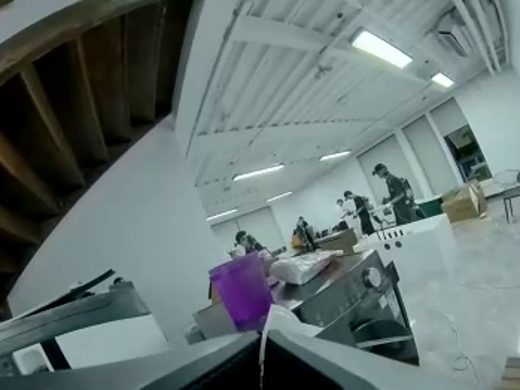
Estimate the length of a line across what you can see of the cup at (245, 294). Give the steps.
Physical span ≈ 14.5 cm
Edge pixels: (222, 302), (270, 287)
Span in pixels = √((270 - 222)² + (302 - 287)²) = 50 px
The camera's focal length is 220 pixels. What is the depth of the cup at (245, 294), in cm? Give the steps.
Depth = focal length · physical span / span in pixels = 220 · 14.5 / 50 = 63.8 cm
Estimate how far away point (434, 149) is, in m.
4.25
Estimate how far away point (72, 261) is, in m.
1.34
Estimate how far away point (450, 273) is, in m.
2.35
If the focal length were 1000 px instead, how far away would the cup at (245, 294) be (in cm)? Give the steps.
Depth = focal length · physical span / span in pixels = 1000 · 14.5 / 50 = 290.0 cm
